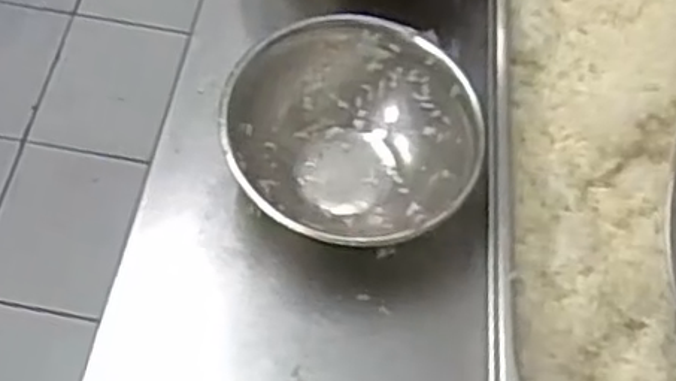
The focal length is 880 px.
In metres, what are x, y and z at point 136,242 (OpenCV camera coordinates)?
(-0.137, 0.036, 0.598)

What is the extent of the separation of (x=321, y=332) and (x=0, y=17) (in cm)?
135.1

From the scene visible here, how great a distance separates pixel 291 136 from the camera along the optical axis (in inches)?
25.77

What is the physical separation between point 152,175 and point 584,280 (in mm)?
301

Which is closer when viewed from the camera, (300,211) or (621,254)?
(621,254)

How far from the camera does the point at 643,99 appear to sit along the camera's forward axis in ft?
1.97

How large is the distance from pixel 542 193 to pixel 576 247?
0.04m

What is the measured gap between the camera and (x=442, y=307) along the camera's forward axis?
611 mm

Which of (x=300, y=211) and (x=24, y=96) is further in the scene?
(x=24, y=96)

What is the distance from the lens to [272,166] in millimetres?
634

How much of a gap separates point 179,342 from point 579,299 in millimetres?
251

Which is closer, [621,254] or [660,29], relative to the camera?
[621,254]

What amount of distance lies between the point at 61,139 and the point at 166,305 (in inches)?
43.81

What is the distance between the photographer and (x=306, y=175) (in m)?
0.64

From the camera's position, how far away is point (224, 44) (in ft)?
2.23

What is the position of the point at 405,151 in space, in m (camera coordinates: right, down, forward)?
(0.048, -0.028, 0.645)

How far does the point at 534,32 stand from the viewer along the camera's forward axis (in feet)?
2.04

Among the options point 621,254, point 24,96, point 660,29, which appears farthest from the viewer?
point 24,96

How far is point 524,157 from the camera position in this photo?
59.5 cm

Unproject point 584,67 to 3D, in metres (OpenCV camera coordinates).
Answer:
(0.172, -0.086, 0.626)

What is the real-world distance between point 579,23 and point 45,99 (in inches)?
48.25

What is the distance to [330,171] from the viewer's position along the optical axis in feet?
2.15

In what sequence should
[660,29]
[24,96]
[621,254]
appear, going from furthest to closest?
[24,96] → [660,29] → [621,254]
